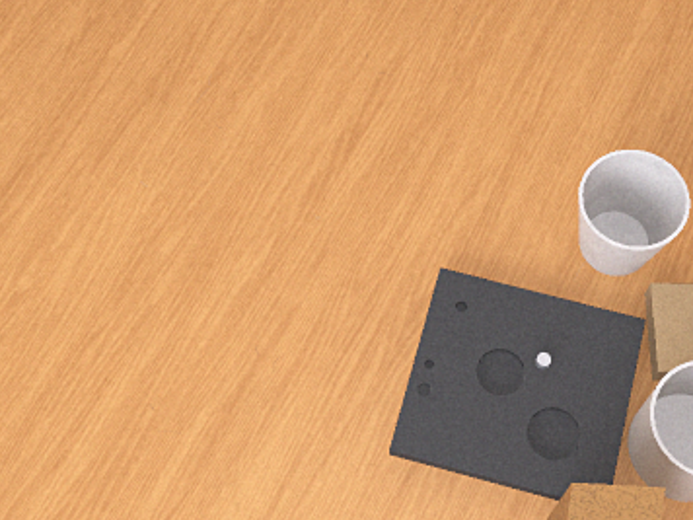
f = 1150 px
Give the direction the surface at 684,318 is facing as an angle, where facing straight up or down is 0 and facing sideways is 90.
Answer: 0°
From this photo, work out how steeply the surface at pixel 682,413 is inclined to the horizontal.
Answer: 0°
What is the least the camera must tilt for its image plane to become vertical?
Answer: 68°
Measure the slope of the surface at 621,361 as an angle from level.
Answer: 0°
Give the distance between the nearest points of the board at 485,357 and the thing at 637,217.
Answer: 0.04 m
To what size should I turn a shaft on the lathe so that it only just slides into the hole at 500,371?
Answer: 0.04 m
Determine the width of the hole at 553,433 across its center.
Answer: 0.04 m
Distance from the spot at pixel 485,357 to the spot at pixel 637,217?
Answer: 0.19 m
